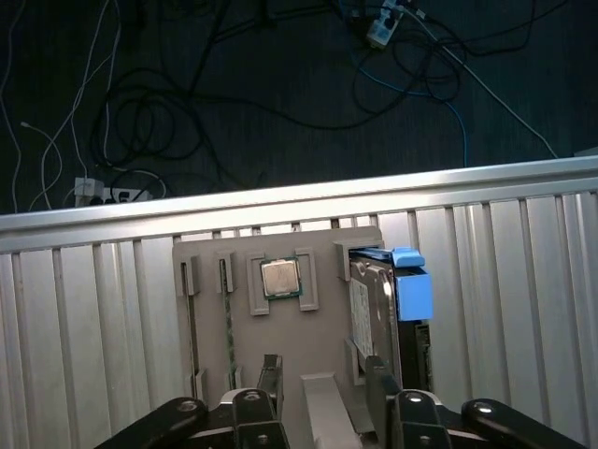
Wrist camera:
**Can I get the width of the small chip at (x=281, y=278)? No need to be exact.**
About 4 centimeters.

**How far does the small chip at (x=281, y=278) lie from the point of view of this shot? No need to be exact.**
About 35 centimeters.

